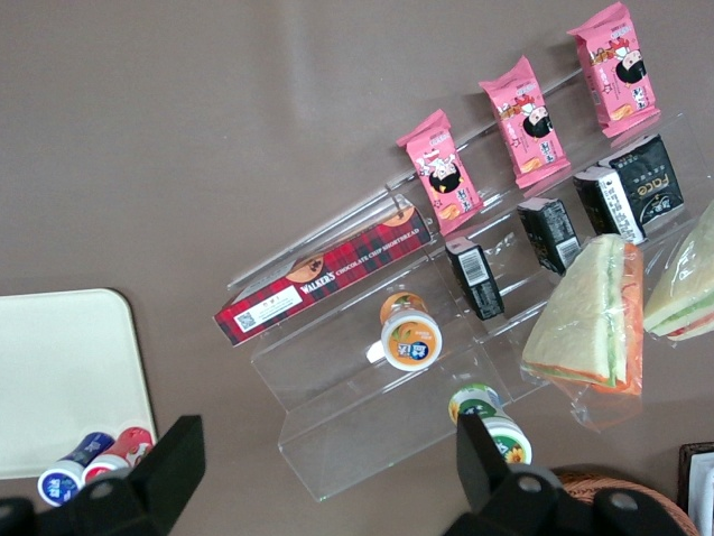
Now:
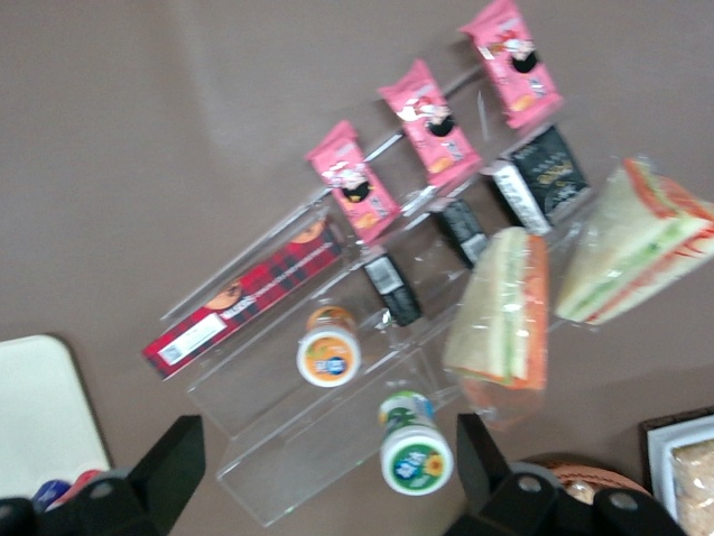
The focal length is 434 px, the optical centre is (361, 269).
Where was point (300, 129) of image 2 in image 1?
[389, 114]
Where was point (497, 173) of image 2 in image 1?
[601, 179]
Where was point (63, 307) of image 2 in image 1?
[129, 264]
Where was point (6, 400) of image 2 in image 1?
[62, 349]
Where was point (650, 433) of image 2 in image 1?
[694, 457]
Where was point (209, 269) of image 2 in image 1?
[278, 243]
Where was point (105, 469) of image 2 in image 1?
[149, 428]
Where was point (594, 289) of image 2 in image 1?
[690, 304]
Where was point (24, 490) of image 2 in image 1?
[68, 439]
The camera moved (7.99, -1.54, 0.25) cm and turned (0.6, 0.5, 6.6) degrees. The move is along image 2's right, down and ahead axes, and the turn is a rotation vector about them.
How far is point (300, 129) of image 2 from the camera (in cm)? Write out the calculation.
Same point in image 1: (389, 114)
Lens distortion: small
Corrected for the turn = (389, 114) rotated by (-0.6, -0.5, -6.6) degrees = (367, 117)
Disparity in x = 367 - 300 = 67 px
Pixels from centre = 367 - 361 = 6 px
Depth = (focal length × move right - pixels from centre × move ahead) / disparity = (434 × 7.99 - 6 × 0.25) / 67 = (3467.66 - 1.5) / 67 = 3466.16 / 67 = 51.7 cm
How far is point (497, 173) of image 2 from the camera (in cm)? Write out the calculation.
Same point in image 1: (601, 179)
Lens distortion: small
Corrected for the turn = (601, 179) rotated by (-0.6, -0.5, -6.6) degrees = (584, 158)
Disparity in x = 584 - 497 = 87 px
Pixels from centre = 584 - 361 = 223 px
Depth = (focal length × move right - pixels from centre × move ahead) / disparity = (434 × 7.99 - 223 × 0.25) / 87 = (3467.66 - 55.75) / 87 = 3411.91 / 87 = 39.2 cm
